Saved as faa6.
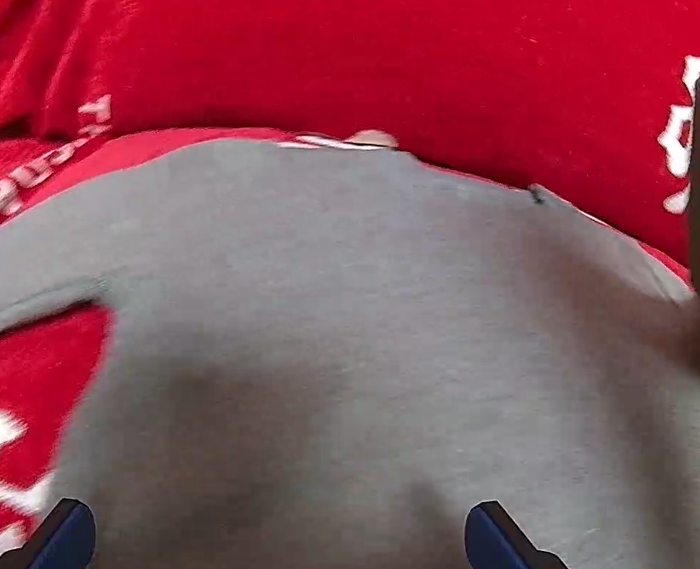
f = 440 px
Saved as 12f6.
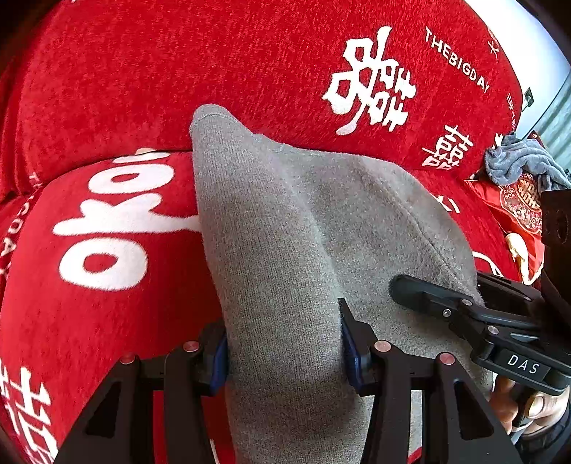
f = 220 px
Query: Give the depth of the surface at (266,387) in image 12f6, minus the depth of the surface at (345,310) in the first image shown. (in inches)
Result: -4.5 in.
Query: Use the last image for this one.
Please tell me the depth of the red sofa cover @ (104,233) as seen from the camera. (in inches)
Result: About 7.5 in.
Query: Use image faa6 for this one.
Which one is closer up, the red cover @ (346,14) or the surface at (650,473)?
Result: The surface at (650,473).
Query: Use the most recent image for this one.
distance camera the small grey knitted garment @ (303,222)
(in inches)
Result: About 4.9 in.
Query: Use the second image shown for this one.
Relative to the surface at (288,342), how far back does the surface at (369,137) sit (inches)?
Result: About 10.7 in.
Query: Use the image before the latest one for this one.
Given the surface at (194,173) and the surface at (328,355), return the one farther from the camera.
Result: The surface at (194,173).
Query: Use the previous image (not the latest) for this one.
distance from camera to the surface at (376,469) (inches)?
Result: About 5.2 in.
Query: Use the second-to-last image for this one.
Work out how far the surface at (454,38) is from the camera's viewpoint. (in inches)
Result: About 11.7 in.
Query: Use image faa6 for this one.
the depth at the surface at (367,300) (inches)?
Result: About 7.7 in.
